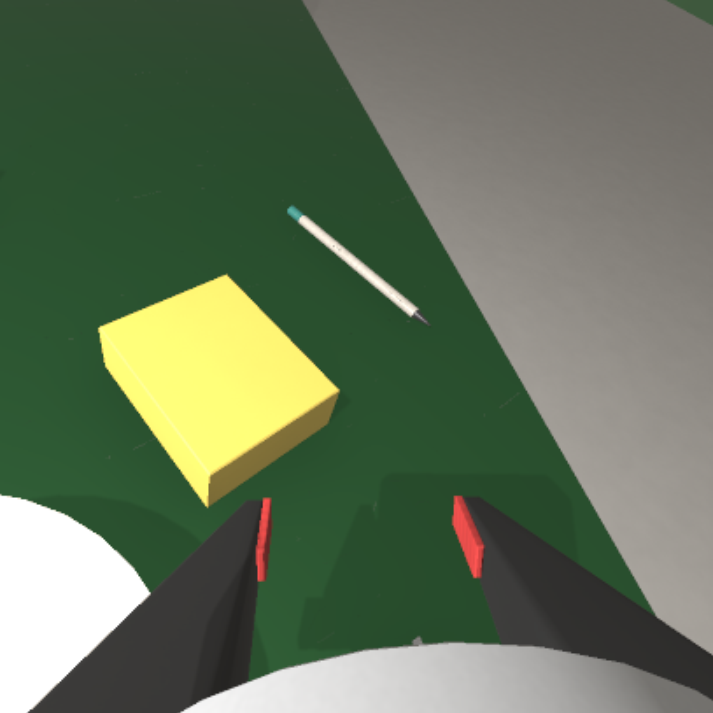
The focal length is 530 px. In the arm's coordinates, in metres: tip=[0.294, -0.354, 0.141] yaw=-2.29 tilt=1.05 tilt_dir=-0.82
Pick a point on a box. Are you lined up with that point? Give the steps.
Box: pixel (218, 384)
Where the gripper would land if lowered vertically: (277, 657)
Offset right in the image ≈ -0.037 m
Offset up in the image ≈ 0.106 m
Image right, in the arm's axes = (cos(yaw), sin(yaw)) = (cos(-2.29), sin(-2.29)) = (-0.659, -0.752)
Image up, in the arm's axes = (-sin(yaw), cos(yaw)) = (0.752, -0.659)
Move = offset right × image right + offset up × image up = -0.037 × (-0.659, -0.752) + 0.106 × (0.752, -0.659) = (0.104, -0.042) m
Goal = tip + move = (0.294, -0.354) + (0.104, -0.042) = (0.398, -0.396) m
Distance to move = √(0.104² + (-0.042)²) = 0.112 m
Lined up (within 0.02 m)? 0.112 ≥ 0.02, so no
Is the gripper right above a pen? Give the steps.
Pen: pixel (358, 265)
Where the gripper would land if lowered vertically: (277, 657)
Offset right in the image ≈ 0.049 m
Offset up in the image ≈ 0.241 m
Image right, in the arm's axes = (cos(yaw), sin(yaw)) = (cos(-2.29), sin(-2.29)) = (-0.659, -0.752)
Image up, in the arm's axes = (-sin(yaw), cos(yaw)) = (0.752, -0.659)
Move = offset right × image right + offset up × image up = 0.049 × (-0.659, -0.752) + 0.241 × (0.752, -0.659) = (0.149, -0.196) m
Goal = tip + move = (0.294, -0.354) + (0.149, -0.196) = (0.443, -0.550) m
Distance to move = √(0.149² + (-0.196)²) = 0.246 m
Lined up (within 0.02 m)? 0.246 ≥ 0.02, so no
